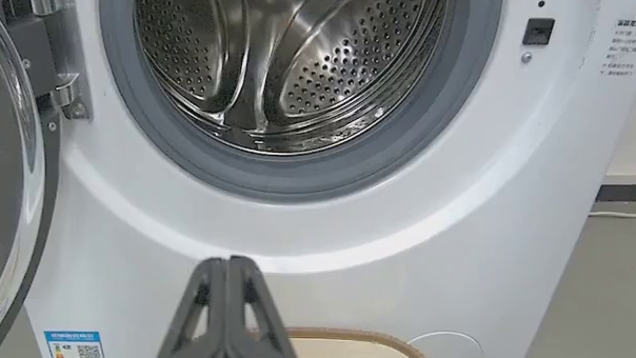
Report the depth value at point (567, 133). 51.0 centimeters
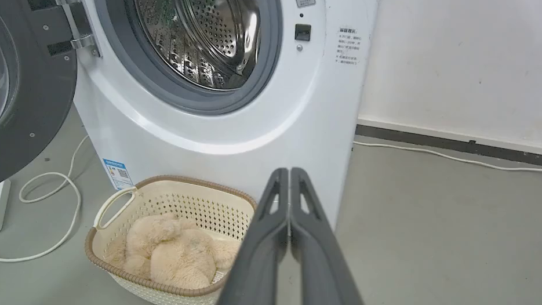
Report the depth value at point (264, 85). 48.5 centimeters
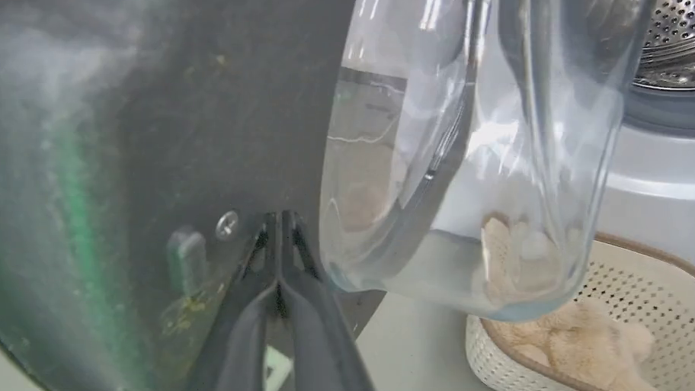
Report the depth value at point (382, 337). 60.9 centimeters
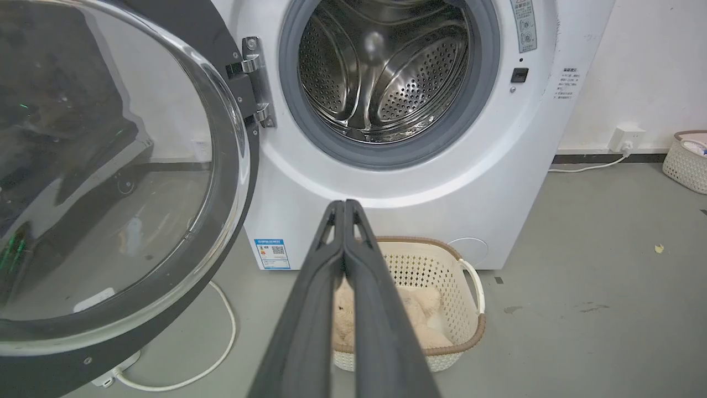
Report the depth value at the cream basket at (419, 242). 59.1 centimeters
